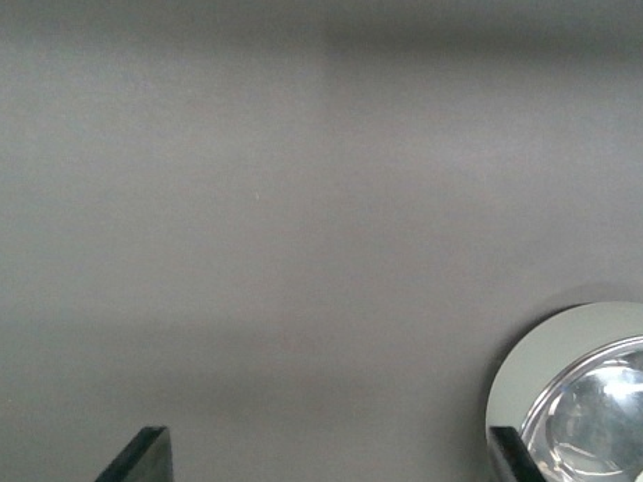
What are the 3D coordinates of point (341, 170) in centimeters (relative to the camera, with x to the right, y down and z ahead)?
(2.2, -7.3, 56.5)

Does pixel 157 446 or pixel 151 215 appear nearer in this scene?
pixel 157 446

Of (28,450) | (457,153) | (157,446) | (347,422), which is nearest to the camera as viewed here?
(157,446)

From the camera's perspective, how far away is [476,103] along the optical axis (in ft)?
1.78

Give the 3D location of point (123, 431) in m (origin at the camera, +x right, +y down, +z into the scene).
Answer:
(-0.224, 0.216, 0.617)

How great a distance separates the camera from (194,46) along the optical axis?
1.873ft

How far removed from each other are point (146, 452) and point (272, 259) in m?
0.45

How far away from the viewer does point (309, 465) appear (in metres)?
0.60

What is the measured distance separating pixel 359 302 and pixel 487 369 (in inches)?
6.13

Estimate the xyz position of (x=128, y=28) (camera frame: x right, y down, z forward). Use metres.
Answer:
(-0.200, -0.221, 0.577)

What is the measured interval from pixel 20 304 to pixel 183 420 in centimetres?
22.3

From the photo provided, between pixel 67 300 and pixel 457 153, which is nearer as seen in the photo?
pixel 457 153

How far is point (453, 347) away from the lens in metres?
0.57

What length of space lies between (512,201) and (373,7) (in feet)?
0.80

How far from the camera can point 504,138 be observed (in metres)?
0.54

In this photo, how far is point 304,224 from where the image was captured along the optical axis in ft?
1.89

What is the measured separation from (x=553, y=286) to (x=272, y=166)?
0.32m

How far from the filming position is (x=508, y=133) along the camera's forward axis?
54.3 cm

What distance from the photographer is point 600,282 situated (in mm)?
545

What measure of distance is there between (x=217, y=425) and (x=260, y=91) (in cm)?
36.8

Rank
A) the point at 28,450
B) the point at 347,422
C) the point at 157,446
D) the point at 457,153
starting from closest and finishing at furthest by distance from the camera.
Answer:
1. the point at 157,446
2. the point at 457,153
3. the point at 347,422
4. the point at 28,450

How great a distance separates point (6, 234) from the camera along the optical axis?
24.06 inches
